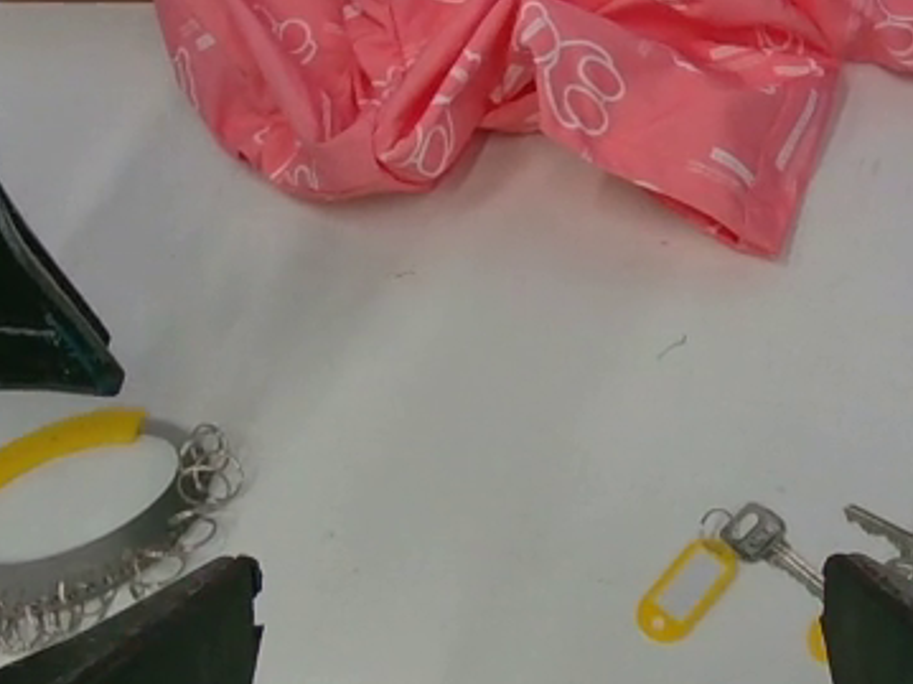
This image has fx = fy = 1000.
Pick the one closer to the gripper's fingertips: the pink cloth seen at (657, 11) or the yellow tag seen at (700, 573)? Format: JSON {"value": "yellow tag"}
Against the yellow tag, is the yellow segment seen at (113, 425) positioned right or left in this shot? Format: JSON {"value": "left"}
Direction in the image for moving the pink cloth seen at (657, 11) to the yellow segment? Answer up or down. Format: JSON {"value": "down"}
